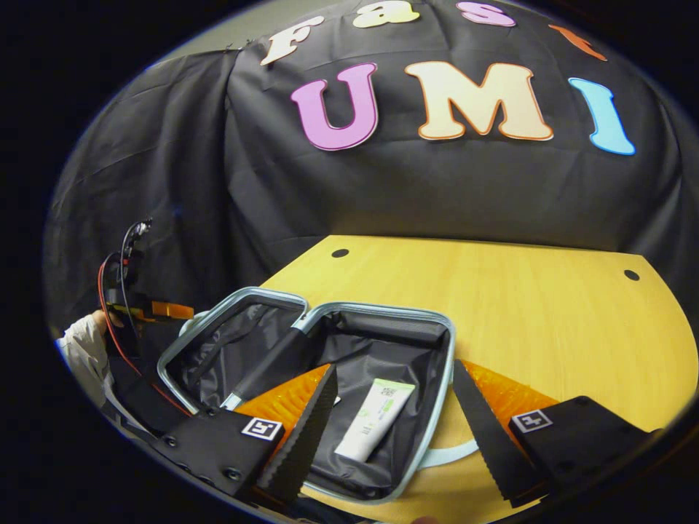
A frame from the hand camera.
<question>The light wooden table located at (543, 313) is how far from the camera? Roughly is fine.</question>
<answer>33 cm, roughly.</answer>
<question>In terms of depth, which comes first from the camera: the spot at pixel (277, 363) or the case located at (392, 319)?</question>
<answer>The closer one is the spot at pixel (277, 363).</answer>
<question>Length of the straight line joining the case located at (392, 319) and the light wooden table located at (543, 313)? Roughly is fine.</question>
<answer>Somewhere around 31 cm.</answer>
<question>Work out how far the spot at pixel (309, 183) is from the spot at pixel (563, 374). Roughly is fine.</question>
<answer>I'd say 86 cm.</answer>
<question>how far away is the spot at pixel (286, 192) from the camera in this shot
Roughly is fine.</question>
<answer>I'd say 79 cm.</answer>
<question>From this vantage point, how far off is the spot at pixel (475, 417)? Roughly is fine.</question>
<answer>That's 7 cm.</answer>
<question>Is the spot at pixel (370, 192) nearer to the camera than the spot at pixel (563, 374), or the other way round?</question>
<answer>Looks like the spot at pixel (563, 374).</answer>
<question>Depth of the spot at pixel (309, 183) from the viewer? Roughly is fine.</question>
<answer>74 cm or so.</answer>
